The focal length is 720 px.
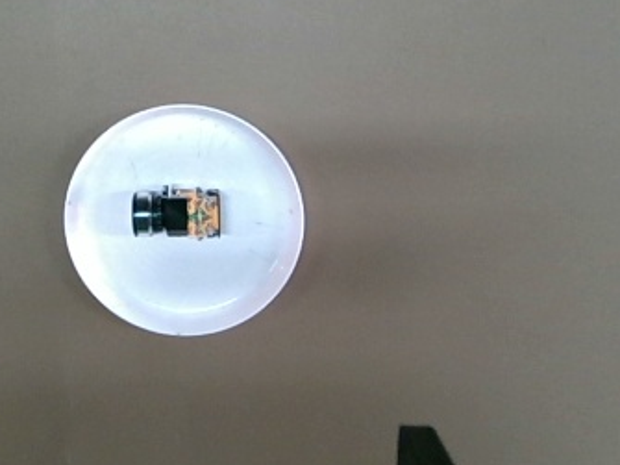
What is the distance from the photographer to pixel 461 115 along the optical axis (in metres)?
0.569

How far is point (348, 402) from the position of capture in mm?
628

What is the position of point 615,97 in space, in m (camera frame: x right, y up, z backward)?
(0.238, 0.107, -0.578)

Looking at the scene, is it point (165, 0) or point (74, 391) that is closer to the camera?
point (165, 0)

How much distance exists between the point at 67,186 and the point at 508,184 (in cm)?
35.1

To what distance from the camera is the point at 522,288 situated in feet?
2.017

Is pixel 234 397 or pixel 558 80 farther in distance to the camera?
pixel 234 397

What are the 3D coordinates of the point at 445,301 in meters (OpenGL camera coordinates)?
(0.110, -0.056, -0.611)

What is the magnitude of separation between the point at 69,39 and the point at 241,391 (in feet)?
1.051

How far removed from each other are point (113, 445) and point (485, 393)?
322mm

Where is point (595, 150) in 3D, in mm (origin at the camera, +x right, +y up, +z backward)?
(225, 66, -589)

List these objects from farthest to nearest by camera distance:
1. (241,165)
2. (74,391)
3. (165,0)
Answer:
(74,391) → (241,165) → (165,0)

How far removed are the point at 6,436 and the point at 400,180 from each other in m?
0.397

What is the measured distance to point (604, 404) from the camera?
2.140 ft

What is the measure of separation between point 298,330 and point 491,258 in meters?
0.168

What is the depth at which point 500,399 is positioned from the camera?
2.103 ft

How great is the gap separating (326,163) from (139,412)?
264mm

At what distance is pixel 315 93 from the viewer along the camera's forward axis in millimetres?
553

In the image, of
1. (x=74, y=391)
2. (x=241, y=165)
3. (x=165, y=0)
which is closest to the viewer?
(x=165, y=0)

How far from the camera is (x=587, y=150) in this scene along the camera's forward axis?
58.8 centimetres

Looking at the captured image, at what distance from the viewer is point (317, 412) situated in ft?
2.057

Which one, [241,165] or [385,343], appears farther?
[385,343]

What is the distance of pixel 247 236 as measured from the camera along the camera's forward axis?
0.576 meters
